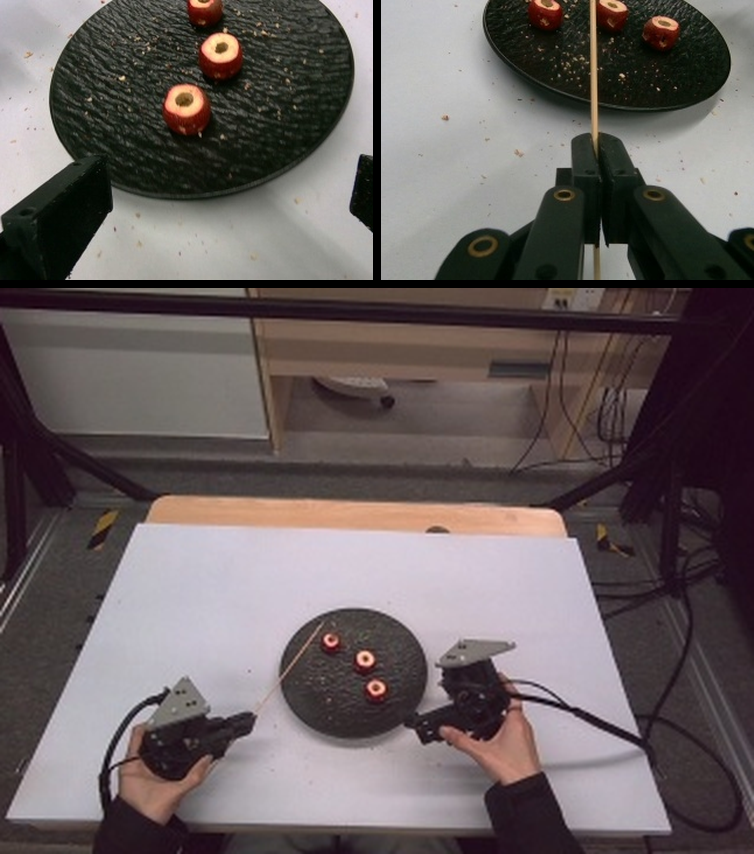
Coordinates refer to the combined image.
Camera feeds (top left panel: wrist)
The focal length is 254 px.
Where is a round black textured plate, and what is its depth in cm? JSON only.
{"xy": [105, 92], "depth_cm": 18.4}
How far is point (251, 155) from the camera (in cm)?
14.2
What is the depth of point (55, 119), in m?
0.164
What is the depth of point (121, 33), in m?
0.212
